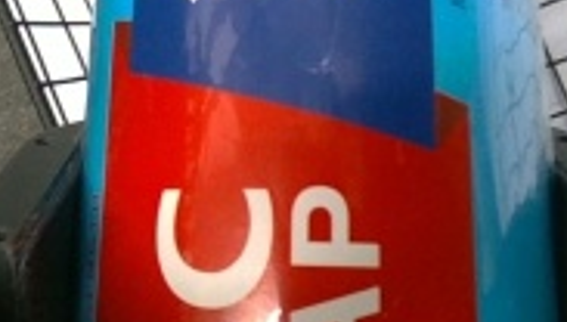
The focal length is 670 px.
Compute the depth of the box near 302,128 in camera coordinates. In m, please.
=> 0.066
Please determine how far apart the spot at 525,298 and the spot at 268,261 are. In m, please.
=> 0.028
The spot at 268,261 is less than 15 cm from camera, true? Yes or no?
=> yes
